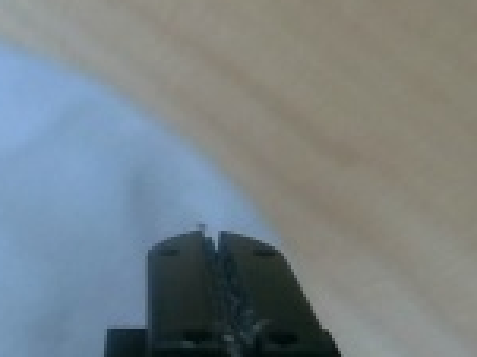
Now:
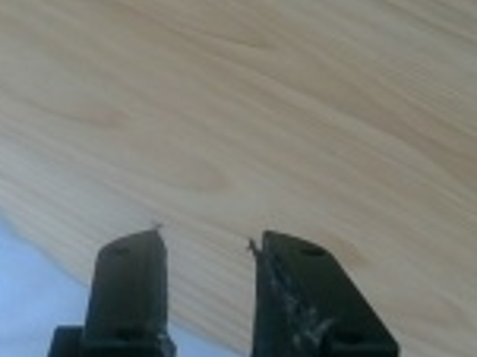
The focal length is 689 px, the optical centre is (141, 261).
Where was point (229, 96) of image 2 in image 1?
out of view
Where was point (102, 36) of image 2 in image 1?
out of view
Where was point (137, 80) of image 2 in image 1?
out of view
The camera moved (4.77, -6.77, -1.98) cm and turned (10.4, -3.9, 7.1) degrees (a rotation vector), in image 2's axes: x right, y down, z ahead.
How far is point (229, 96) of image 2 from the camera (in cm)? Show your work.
Match in image 1: out of view, so can't triangulate
Depth ≈ 24.8 cm
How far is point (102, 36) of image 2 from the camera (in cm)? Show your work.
Match in image 1: out of view, so can't triangulate
Depth ≈ 25.7 cm
